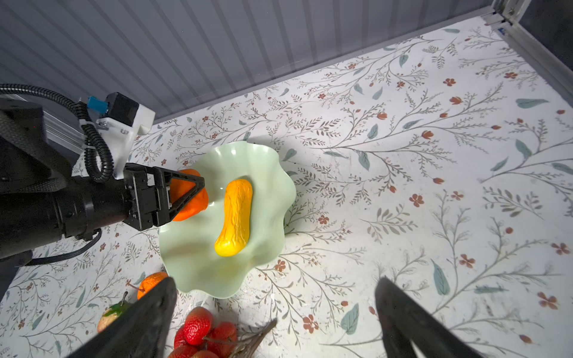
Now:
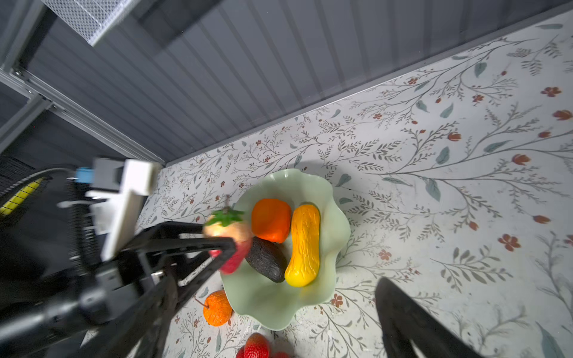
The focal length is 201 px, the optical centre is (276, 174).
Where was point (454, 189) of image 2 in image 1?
[380, 160]
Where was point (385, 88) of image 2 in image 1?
[329, 71]
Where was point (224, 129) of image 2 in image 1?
[167, 104]
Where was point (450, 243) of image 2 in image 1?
[375, 205]
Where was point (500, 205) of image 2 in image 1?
[412, 171]
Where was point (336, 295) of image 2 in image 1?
[279, 261]
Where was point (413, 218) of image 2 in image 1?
[348, 186]
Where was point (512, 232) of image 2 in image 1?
[419, 192]
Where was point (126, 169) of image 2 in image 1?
moved
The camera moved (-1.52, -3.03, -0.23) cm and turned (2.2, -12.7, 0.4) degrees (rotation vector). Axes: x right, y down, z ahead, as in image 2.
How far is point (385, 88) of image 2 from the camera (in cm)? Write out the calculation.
In image 1: (329, 71)
Lens distortion: small, but non-square pixels can throw off triangulation
Depth by eye ≈ 42.0 cm
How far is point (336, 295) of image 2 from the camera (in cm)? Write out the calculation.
In image 1: (279, 261)
Lens distortion: small, but non-square pixels can throw off triangulation
Depth by eye ≈ 28.7 cm
